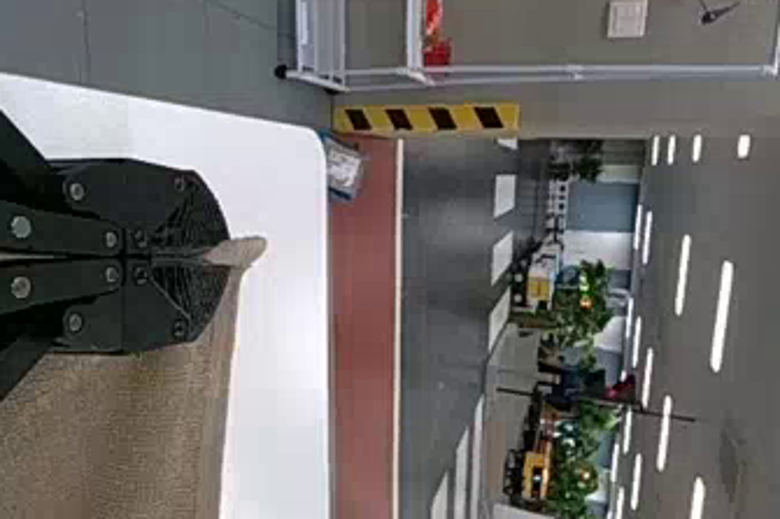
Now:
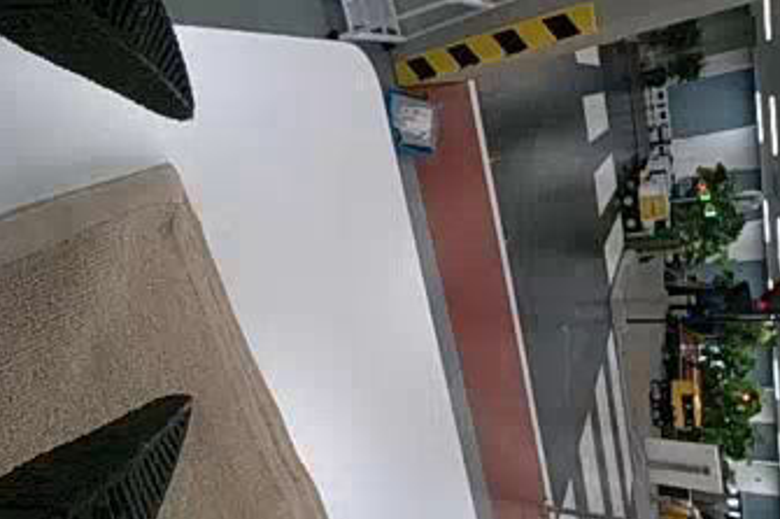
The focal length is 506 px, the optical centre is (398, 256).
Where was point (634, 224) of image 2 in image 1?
[520, 299]
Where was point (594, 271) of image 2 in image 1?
[477, 336]
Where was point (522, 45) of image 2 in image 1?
[452, 124]
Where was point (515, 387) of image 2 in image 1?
[383, 437]
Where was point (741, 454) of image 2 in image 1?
out of view
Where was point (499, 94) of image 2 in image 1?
[423, 157]
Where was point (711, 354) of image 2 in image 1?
[564, 432]
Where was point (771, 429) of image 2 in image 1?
[603, 508]
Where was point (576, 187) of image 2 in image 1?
[475, 255]
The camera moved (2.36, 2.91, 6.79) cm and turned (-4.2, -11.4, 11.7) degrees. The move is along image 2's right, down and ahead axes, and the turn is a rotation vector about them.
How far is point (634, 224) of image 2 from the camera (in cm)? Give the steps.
Same point in image 1: (520, 299)
Lens distortion: small
Without the rotation = (520, 299) rotated by (4.2, 11.4, -11.7) degrees = (635, 226)
Shift in y = 226 - 224 = 2 px, too small to triangulate
Depth by eye ≈ 830.9 cm
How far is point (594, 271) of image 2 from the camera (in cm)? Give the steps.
Same point in image 1: (477, 336)
Lens distortion: small
Without the rotation = (477, 336) rotated by (4.2, 11.4, -11.7) degrees = (595, 273)
Shift in y = 273 - 271 = 2 px, too small to triangulate
Depth by eye ≈ 568.3 cm
